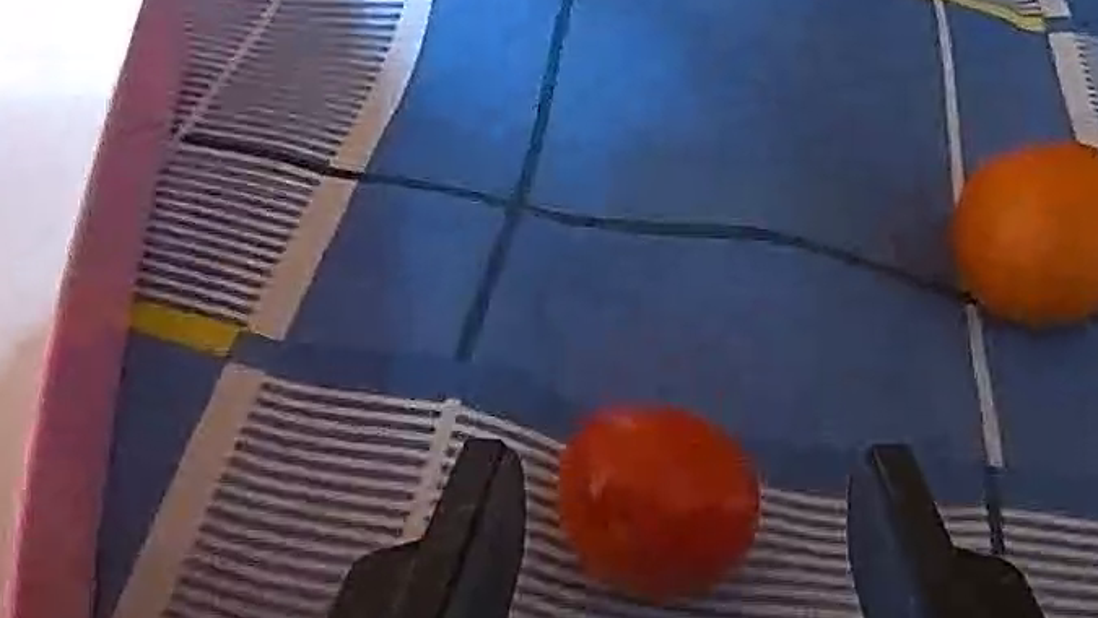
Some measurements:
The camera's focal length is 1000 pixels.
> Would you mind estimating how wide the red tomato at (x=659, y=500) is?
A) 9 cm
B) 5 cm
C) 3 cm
C
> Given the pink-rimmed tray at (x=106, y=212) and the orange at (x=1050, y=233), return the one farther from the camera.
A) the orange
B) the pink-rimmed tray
A
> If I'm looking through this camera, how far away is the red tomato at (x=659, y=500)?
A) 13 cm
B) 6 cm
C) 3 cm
A
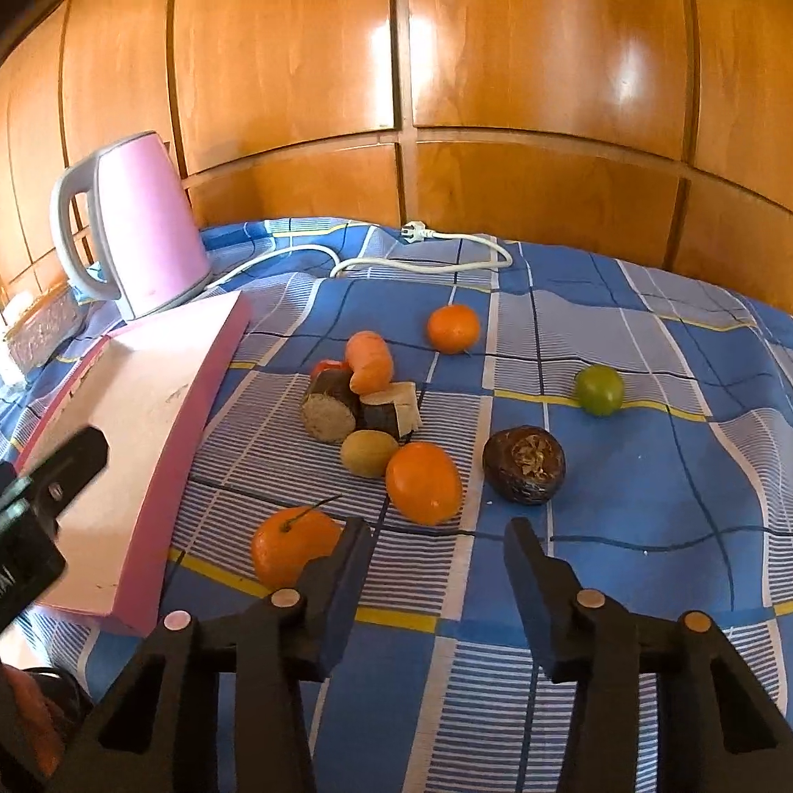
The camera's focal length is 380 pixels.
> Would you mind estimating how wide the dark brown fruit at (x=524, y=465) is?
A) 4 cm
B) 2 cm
A
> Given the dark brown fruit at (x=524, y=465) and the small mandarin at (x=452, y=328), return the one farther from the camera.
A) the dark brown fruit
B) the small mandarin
B
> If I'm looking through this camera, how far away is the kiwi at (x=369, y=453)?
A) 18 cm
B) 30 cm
A
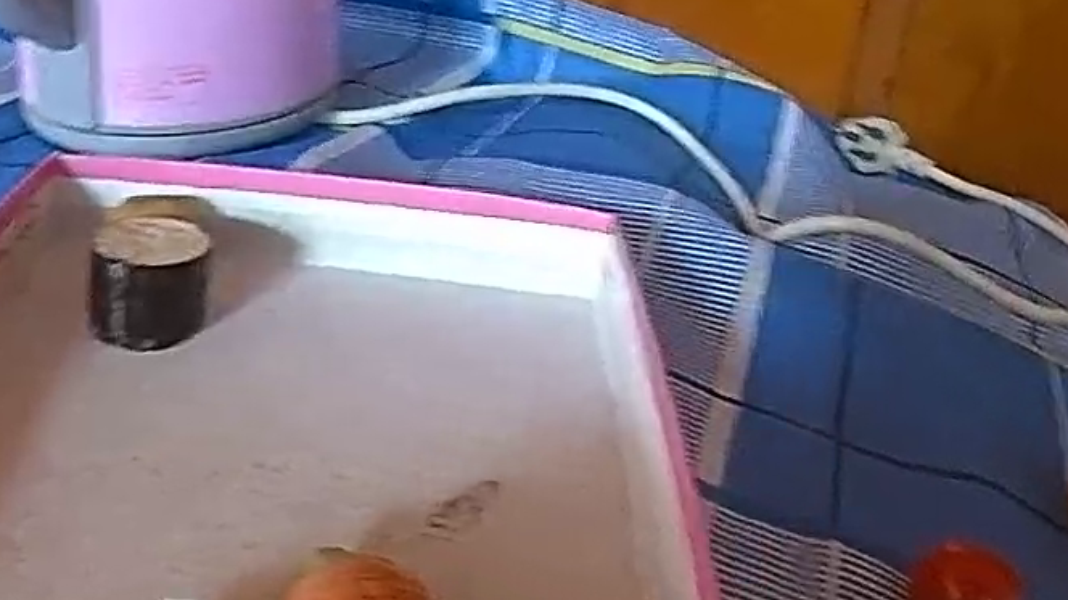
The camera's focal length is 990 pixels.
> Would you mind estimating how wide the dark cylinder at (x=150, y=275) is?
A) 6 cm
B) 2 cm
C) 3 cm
C
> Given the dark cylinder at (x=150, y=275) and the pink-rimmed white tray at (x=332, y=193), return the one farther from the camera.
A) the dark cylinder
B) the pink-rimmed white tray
B
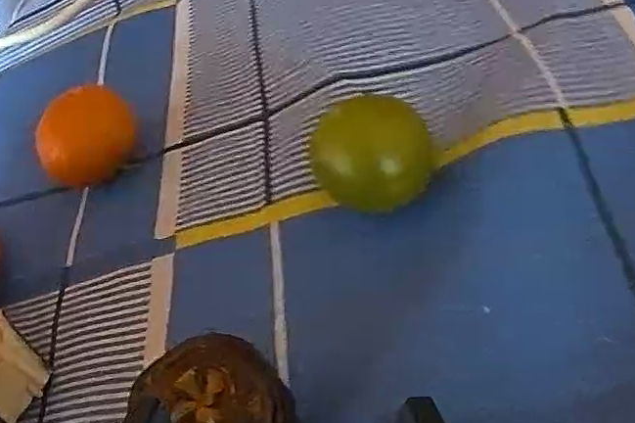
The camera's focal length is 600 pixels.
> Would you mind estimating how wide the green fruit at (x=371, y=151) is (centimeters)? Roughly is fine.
3 cm
